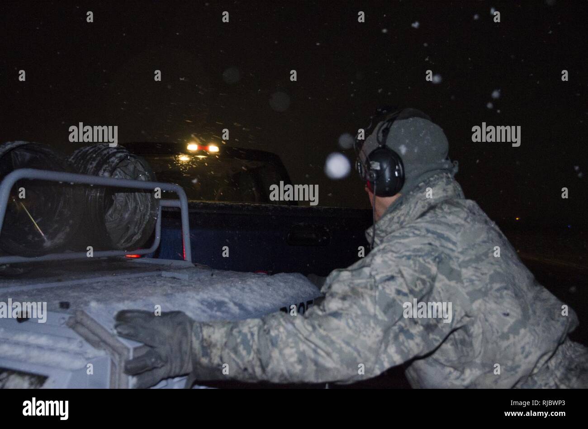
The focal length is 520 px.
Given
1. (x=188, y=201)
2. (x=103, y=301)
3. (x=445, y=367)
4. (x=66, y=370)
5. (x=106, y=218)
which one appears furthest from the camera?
(x=188, y=201)

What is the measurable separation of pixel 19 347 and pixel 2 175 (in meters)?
0.89

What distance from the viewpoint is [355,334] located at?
1617 mm

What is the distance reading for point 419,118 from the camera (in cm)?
223

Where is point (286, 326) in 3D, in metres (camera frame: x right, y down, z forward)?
(-0.02, 0.36, 1.66)

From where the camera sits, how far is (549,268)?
62.6 feet

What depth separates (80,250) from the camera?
7.38 ft

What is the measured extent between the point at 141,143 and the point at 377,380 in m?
2.93

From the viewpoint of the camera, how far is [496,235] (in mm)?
2006

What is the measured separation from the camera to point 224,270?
2822 millimetres

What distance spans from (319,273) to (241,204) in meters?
0.72

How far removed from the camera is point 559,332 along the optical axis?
1977 mm

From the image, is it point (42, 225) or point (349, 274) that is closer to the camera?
point (349, 274)

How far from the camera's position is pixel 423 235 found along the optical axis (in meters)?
1.83

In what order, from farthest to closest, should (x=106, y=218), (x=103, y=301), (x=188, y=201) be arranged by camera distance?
(x=188, y=201)
(x=106, y=218)
(x=103, y=301)

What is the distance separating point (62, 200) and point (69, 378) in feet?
3.46

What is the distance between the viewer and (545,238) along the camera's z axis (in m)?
47.0

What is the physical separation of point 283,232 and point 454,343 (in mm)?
1581

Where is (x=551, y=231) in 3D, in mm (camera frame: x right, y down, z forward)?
(32555, 2201, 66188)

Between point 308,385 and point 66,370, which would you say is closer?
point 66,370

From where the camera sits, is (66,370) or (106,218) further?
(106,218)

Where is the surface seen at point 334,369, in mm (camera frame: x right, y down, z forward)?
(126, 476, 1610)

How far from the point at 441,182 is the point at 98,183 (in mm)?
1354
